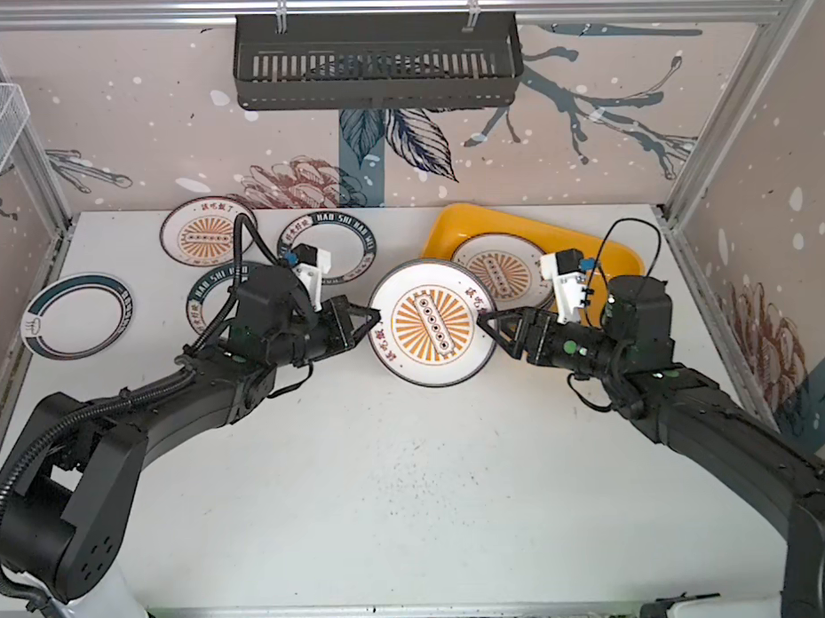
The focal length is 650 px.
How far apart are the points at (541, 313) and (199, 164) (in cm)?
70.6
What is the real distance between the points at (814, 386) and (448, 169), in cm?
65.7
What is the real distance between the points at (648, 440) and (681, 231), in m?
0.759
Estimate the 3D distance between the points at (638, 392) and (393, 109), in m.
0.641
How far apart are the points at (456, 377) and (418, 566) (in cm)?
24.8
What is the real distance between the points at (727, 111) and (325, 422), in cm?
83.2
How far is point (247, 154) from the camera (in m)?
1.169
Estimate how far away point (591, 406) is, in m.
0.758
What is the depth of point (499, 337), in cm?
80.2
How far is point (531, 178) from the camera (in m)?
1.218
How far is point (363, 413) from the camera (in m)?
0.958
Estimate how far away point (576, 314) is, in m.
0.789
